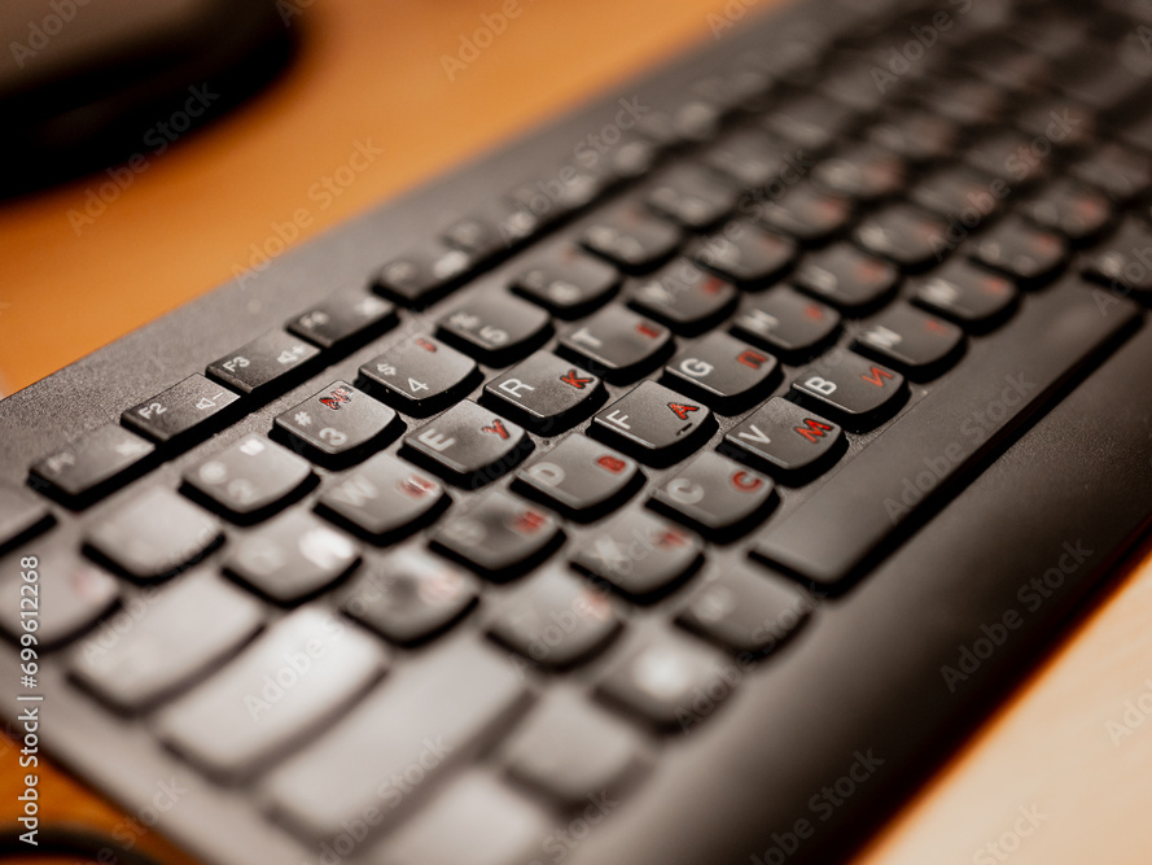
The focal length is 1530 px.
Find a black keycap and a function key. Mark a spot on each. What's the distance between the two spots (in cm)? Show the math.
Black keycap: at (946, 433), depth ≈ 23.2 cm
Function key: at (344, 319), depth ≈ 24.9 cm
Gap in the image plane ≈ 9.6 cm
Depth gap = 24.9 − 23.2 = 1.7 cm
Distance = √(gap in the image plane² + depth gap²) = √(9.6² + 1.7²) = 9.7 cm
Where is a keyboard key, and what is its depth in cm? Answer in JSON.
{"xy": [399, 739], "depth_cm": 19.0}
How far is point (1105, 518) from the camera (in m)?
0.227
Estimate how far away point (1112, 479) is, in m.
0.231
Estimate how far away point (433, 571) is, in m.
0.207
